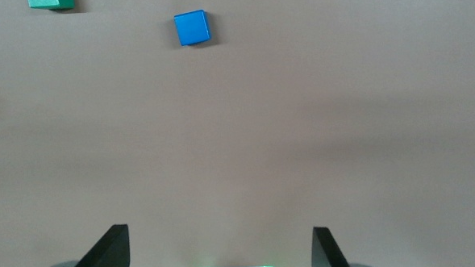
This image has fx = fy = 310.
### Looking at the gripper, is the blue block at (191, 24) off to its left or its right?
left

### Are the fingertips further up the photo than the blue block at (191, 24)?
no

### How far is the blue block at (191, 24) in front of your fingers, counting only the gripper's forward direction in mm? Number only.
373

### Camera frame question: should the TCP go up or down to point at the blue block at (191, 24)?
up

